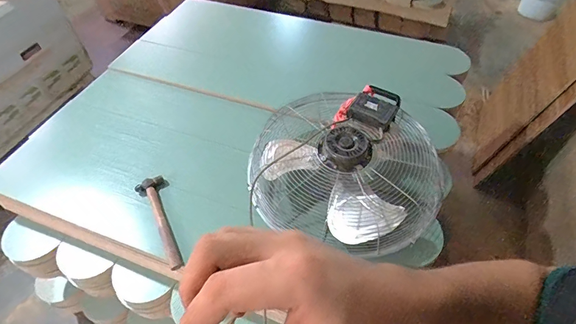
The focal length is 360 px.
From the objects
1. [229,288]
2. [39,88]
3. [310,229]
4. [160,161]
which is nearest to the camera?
[229,288]

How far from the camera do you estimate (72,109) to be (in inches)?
49.38

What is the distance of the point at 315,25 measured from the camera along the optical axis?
1661 millimetres

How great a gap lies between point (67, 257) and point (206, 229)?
0.435 m

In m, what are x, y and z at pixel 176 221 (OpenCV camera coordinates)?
(-0.295, 0.159, 0.955)

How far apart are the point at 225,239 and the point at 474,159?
7.132 ft

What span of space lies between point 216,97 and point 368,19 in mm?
1574

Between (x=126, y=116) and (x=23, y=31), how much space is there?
37.36 inches

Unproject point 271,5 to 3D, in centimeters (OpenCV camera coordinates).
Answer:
(-11.9, -114.7, 265.5)

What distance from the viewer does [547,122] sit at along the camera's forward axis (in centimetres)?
141.8

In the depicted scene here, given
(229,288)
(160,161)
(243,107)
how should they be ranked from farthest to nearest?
(243,107)
(160,161)
(229,288)

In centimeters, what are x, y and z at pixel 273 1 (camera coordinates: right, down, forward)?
(-10.7, -115.1, 259.3)

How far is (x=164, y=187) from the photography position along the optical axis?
988mm

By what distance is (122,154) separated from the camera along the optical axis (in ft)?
3.729

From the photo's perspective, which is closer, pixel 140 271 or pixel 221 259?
pixel 221 259

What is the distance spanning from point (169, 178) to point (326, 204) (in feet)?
1.518

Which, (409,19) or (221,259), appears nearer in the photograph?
(221,259)

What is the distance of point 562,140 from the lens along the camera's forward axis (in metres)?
1.463

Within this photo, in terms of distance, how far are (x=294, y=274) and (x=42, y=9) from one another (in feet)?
6.758

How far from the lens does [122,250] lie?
94.3 cm

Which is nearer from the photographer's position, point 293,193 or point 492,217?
point 293,193

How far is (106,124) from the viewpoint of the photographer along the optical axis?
1212mm

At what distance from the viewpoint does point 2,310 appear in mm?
1477
